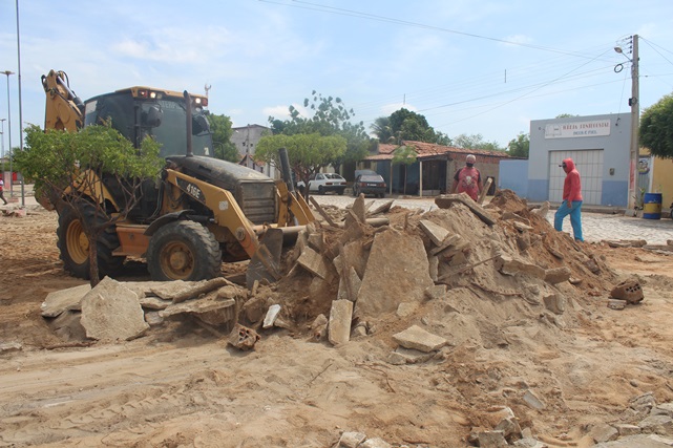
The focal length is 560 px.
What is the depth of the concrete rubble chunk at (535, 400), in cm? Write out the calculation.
Endpoints: (524, 391), (542, 409)
Real span ≈ 18.6 cm
Span in the image = √((542 − 524)² + (409 − 391)²) = 25 px
Depth = focal length × real span / span in the image = 560 × 18.6 / 25 = 416.6 cm
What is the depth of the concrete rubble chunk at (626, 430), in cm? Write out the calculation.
Endpoints: (615, 427), (640, 427)
Real span ≈ 16.6 cm
Span in the image = 640 − 615 = 25 px
Depth = focal length × real span / span in the image = 560 × 16.6 / 25 = 371.8 cm
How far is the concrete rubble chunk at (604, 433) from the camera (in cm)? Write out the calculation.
Endpoints: (589, 436), (618, 429)
Real span ≈ 19.0 cm
Span in the image = √((618 − 589)² + (436 − 429)²) = 30 px
Depth = focal length × real span / span in the image = 560 × 19.0 / 30 = 354.7 cm
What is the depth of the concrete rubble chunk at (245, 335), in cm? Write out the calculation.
Endpoints: (230, 333), (256, 343)
Real span ≈ 27.6 cm
Span in the image = √((256 − 230)² + (343 − 333)²) = 28 px
Depth = focal length × real span / span in the image = 560 × 27.6 / 28 = 552.0 cm
